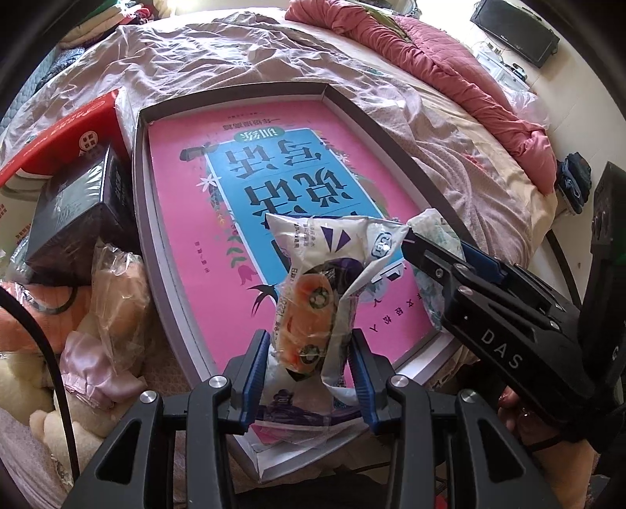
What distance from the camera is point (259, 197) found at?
17.2cm

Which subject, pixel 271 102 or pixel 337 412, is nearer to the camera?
pixel 337 412

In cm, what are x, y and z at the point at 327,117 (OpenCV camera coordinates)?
(1.9, -18.5, 24.0)

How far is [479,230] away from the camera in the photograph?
0.22 metres

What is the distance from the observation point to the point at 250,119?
20.8cm

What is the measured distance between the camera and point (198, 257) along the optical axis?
0.14 meters

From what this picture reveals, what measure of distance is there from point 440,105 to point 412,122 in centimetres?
28.9

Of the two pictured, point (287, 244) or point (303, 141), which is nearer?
point (287, 244)

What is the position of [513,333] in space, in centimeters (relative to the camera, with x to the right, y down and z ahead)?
(7.5, 2.2, 6.3)

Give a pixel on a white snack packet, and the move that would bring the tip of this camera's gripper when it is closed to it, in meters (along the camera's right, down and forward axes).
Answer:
(317,251), offset (0.003, -0.044, -0.034)

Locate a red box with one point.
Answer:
[59,133]

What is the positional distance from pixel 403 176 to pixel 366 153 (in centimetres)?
4.8

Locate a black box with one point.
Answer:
(74, 219)

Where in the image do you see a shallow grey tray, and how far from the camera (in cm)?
[151, 251], 11.2 cm

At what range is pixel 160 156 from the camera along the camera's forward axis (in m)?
0.16

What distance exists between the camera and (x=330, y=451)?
0.09m

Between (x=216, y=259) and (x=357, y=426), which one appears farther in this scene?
(x=216, y=259)

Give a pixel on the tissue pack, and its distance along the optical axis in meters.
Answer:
(432,225), 0.138 meters

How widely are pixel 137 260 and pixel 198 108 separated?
0.624ft

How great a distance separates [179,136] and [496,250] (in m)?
0.38

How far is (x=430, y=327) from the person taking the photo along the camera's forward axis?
0.16 metres

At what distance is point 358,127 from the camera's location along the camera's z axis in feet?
0.76
